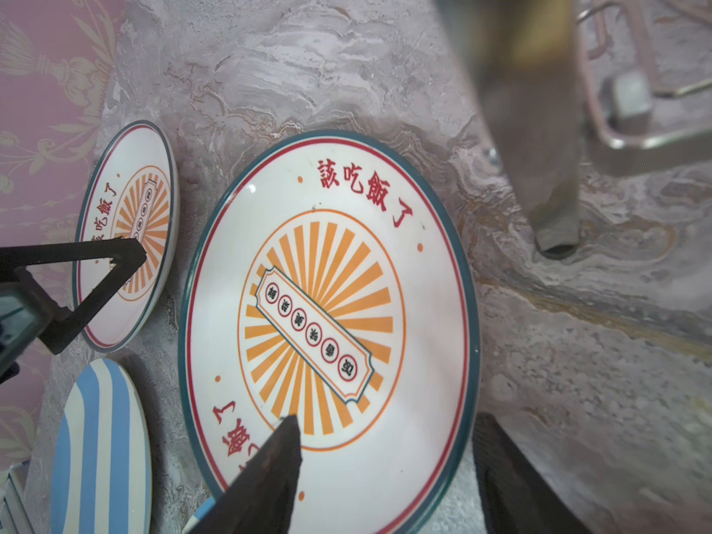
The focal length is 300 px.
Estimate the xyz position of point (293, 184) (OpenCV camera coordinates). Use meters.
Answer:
(-0.038, -0.047, 0.189)

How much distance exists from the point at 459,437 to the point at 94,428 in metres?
0.377

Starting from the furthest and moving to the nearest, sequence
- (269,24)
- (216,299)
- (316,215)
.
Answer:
(269,24), (216,299), (316,215)

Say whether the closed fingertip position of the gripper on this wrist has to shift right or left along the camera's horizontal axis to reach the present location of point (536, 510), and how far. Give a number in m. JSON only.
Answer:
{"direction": "right", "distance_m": 0.028}

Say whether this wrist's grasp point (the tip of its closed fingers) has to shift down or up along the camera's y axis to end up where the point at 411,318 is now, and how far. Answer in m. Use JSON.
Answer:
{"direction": "up", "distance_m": 0.026}

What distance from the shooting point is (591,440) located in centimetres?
10.2

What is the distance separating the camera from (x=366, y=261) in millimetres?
160

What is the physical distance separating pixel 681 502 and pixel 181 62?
0.451 metres

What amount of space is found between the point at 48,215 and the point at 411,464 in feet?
1.942

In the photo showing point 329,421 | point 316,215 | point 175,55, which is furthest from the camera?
point 175,55

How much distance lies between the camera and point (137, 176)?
0.332m

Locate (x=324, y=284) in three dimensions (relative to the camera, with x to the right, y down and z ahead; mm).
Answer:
(-17, 9, 175)

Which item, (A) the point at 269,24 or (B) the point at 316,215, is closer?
(B) the point at 316,215

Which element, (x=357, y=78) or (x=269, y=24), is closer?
(x=357, y=78)

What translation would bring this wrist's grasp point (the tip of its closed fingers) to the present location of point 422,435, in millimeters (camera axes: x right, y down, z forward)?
(19, 17, 29)

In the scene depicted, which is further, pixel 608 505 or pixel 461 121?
pixel 461 121

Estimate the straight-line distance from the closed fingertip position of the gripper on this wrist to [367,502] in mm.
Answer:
64

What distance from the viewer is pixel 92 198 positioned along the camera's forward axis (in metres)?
0.354

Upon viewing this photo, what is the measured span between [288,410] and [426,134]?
164 millimetres

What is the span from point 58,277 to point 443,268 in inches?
23.53

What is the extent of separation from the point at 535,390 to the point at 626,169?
8.7cm

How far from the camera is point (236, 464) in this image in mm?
184

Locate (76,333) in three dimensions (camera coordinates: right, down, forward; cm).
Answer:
(-17.4, 3.9, 20.8)

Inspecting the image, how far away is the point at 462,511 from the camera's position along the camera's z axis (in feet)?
0.413

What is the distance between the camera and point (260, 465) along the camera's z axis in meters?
0.075

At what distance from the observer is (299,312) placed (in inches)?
7.25

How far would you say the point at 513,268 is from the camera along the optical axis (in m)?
0.122
